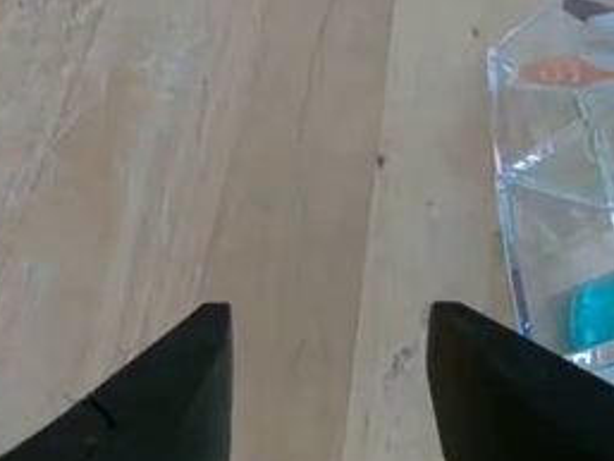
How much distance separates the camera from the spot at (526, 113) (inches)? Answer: 11.5in.
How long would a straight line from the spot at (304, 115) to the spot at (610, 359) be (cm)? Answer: Looks like 11.5cm.
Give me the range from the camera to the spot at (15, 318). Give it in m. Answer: 0.167m from the camera.
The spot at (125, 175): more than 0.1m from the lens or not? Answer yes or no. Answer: Yes
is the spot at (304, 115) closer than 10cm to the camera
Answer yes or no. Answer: No
